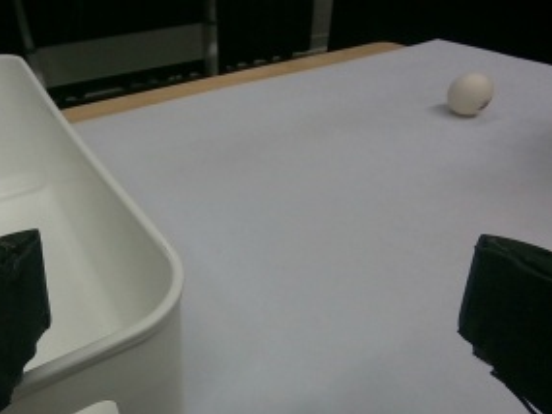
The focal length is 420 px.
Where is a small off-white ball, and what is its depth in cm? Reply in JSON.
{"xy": [469, 95], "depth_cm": 40.3}
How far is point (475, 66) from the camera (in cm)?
54.0
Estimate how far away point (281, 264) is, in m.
0.256
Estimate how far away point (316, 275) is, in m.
0.247
